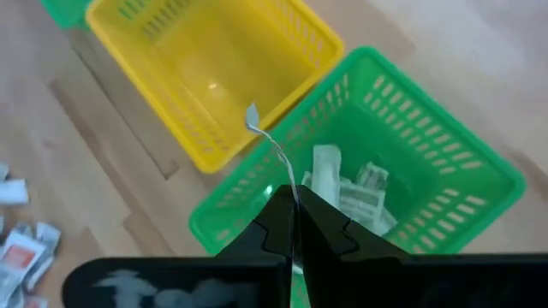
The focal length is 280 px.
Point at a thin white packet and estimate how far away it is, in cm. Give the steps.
Pixel: (326, 166)
Opposite edges: (313, 175), (339, 176)
Size in the image = √((339 − 313)² + (176 − 175)²) = 26 px
Actual size ≈ 1.9 cm
Depth = focal length × actual size ÷ size in the image = 280 × 1.9 ÷ 26 = 20.5 cm
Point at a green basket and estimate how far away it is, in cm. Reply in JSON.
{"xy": [368, 112], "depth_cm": 20.4}
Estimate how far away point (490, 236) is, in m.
0.187
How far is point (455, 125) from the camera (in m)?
0.144
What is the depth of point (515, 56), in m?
0.190
